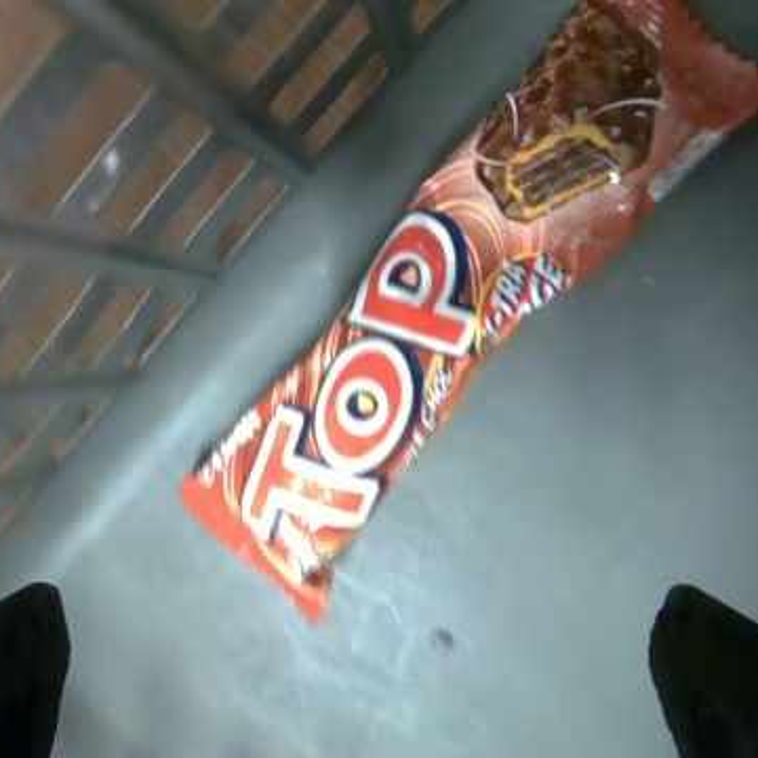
| EE-frame vertical error the orange-red snack wrapper at (634, 93) (centimetres; use signs: + is down) | -6 |
| fingertips to the orange-red snack wrapper at (634, 93) along approach axis (centimetres) | 10 |
| the orange-red snack wrapper at (634, 93) left/right of gripper | right |
